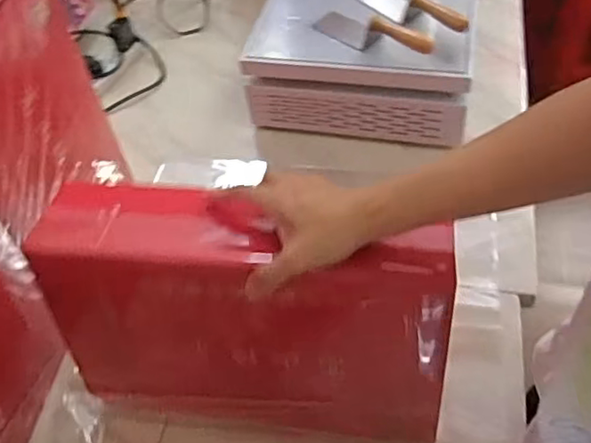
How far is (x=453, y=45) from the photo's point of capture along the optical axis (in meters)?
0.818

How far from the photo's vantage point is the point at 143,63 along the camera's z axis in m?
1.066

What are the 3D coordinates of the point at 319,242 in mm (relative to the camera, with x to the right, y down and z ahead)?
(18, 13, 457)

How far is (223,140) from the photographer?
0.970 metres

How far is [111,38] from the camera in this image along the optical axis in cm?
104.7

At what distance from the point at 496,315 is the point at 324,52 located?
1.358ft

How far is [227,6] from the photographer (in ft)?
3.847

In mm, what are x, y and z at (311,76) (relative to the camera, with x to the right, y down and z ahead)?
(22, -205, 843)

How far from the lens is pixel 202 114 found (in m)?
1.000

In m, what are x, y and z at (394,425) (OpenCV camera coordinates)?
(0.096, 0.193, 0.616)

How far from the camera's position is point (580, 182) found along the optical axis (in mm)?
425

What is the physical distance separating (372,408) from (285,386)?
0.280 ft

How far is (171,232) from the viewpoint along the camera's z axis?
0.525 meters

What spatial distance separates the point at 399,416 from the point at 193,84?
2.185 ft

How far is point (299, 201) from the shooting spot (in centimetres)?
48.0
